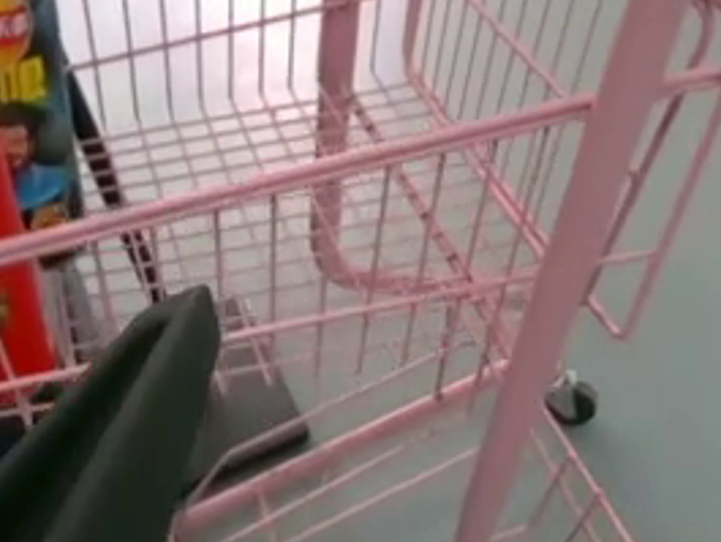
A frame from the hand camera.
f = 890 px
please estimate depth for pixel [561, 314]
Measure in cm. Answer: 48.9 cm
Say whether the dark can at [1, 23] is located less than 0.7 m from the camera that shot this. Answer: Yes
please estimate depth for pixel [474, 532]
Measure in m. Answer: 0.626 m
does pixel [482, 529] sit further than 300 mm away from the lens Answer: Yes
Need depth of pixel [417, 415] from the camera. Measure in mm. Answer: 1073 mm
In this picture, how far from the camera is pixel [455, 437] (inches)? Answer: 45.5 in
